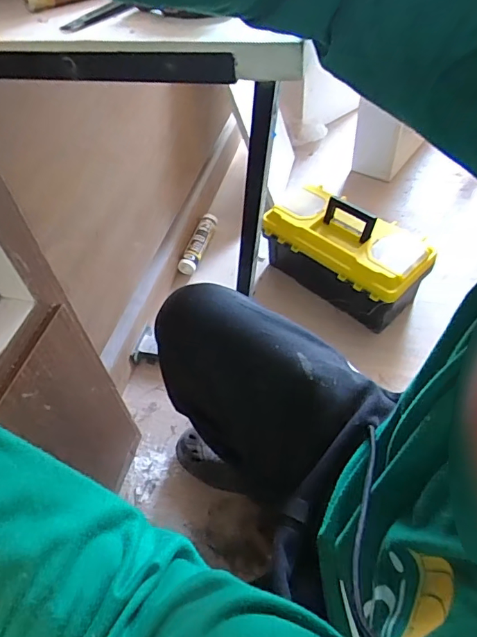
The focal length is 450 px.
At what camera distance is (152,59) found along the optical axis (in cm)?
37.7

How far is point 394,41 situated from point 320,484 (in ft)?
1.39

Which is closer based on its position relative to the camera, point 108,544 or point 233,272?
point 108,544

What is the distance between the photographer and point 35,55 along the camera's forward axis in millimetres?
407

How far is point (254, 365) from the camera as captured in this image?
1.781 feet

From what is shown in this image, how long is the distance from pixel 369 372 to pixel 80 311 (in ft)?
2.11

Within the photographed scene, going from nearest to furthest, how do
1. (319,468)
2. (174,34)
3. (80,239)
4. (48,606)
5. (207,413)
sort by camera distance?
(48,606)
(174,34)
(319,468)
(207,413)
(80,239)

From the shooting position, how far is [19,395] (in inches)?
21.47

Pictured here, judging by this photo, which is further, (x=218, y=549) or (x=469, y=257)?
(x=469, y=257)

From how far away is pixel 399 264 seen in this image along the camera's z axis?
38.75 inches

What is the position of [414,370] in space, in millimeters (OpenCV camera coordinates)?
(397, 116, 1022)

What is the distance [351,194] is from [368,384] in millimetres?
1050

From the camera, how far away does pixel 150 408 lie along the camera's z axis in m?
1.02

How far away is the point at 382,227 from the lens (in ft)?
3.39

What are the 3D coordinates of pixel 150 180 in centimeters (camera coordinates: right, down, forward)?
(-19.5, -30.6, 101.1)

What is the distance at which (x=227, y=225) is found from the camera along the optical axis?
1.41 meters

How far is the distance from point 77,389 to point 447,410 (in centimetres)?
54.0

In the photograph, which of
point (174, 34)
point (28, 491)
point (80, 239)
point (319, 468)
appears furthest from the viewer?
point (80, 239)

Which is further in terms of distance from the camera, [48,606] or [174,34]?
[174,34]

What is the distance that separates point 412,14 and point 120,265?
0.80 m

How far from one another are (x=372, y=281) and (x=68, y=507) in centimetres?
84.5

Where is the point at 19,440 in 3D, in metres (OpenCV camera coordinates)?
(-0.122, 0.069, 0.254)

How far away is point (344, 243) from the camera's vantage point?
3.424ft
